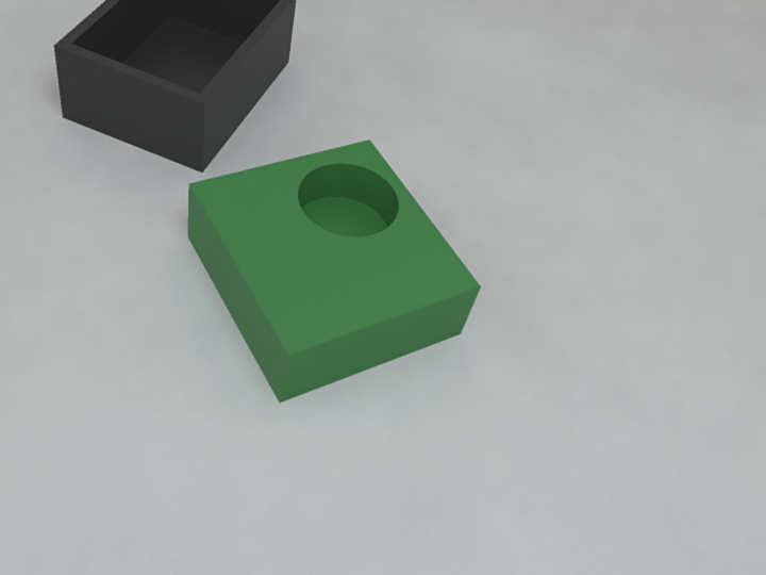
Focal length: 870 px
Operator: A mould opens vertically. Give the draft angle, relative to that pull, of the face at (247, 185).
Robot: 90°
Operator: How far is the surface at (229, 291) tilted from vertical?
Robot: 0°
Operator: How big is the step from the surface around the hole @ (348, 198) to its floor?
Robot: 18 millimetres
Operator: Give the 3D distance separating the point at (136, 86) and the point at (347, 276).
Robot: 118 millimetres
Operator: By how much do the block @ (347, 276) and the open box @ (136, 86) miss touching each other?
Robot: 31 millimetres
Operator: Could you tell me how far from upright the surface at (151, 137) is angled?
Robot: 0°
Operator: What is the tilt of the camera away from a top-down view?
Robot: 41°
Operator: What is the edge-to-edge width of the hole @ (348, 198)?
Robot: 38 millimetres
